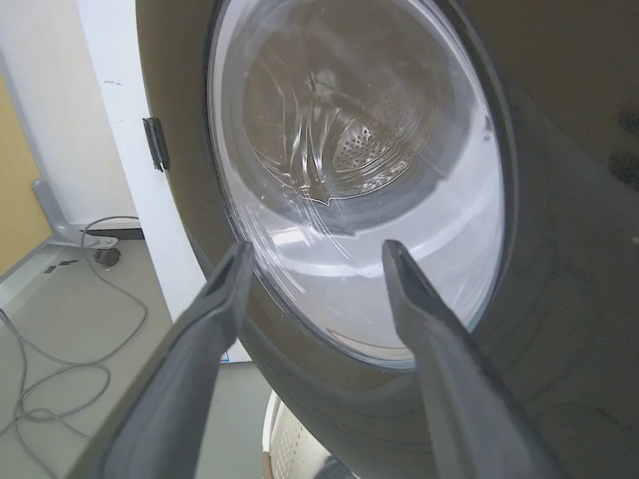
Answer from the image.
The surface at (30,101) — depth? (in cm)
84.4 centimetres
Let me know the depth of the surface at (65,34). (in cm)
76.7 centimetres
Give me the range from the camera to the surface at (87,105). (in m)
0.865 metres
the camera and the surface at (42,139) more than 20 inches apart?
yes
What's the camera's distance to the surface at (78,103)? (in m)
0.861 metres
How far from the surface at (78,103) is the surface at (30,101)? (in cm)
12.5 centimetres
